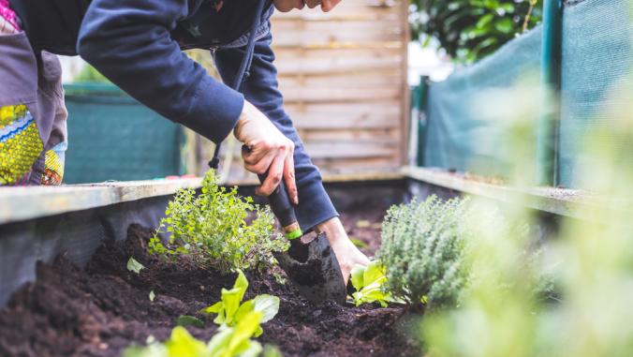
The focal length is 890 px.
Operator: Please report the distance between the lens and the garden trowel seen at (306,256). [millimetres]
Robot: 1493 millimetres
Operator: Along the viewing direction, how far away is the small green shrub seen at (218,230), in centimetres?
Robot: 146.0 centimetres
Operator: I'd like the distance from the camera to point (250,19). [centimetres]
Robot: 147.7 centimetres
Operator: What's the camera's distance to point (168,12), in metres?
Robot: 1.253 metres
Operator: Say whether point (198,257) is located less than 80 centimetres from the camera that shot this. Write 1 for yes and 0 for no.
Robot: 0
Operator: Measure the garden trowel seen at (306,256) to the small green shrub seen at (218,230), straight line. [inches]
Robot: 6.1 inches
